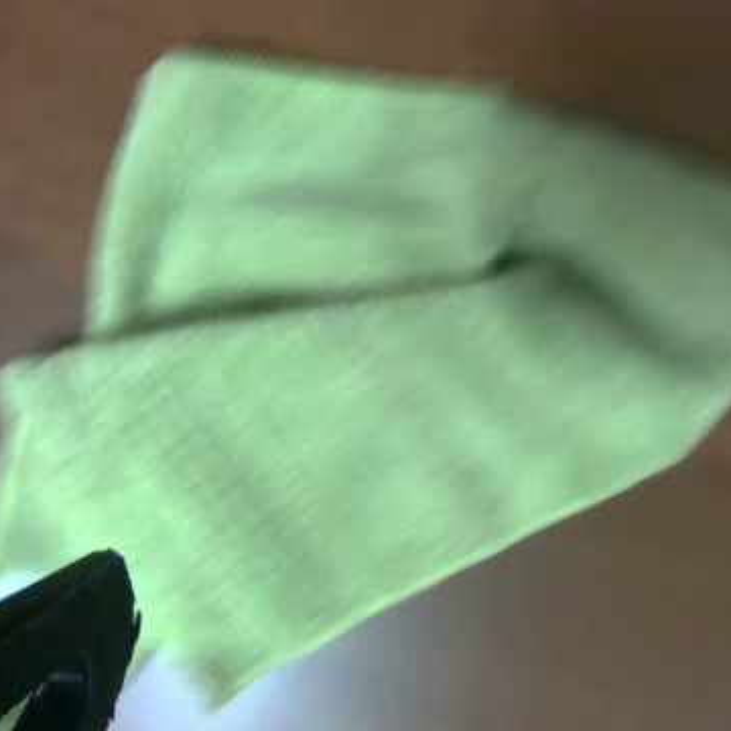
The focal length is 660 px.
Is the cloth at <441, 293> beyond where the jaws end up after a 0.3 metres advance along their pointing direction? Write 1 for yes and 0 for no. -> 0
